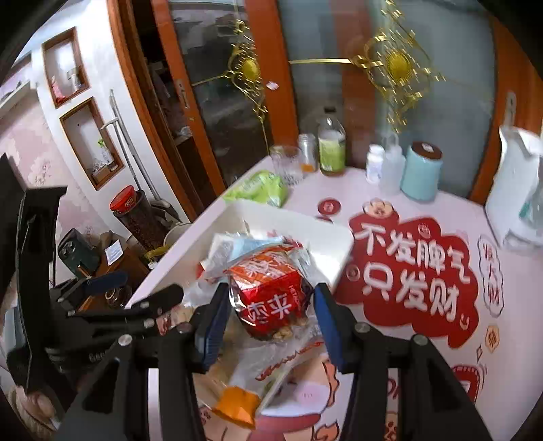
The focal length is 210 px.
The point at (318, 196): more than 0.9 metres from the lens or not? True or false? False
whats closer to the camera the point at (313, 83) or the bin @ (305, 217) I'd say the bin @ (305, 217).
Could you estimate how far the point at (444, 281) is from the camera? Roughly 0.291 metres.
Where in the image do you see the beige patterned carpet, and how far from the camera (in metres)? I can't answer that: there isn't a beige patterned carpet in the photo.
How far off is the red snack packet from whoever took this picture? Its depth is about 0.104 metres.
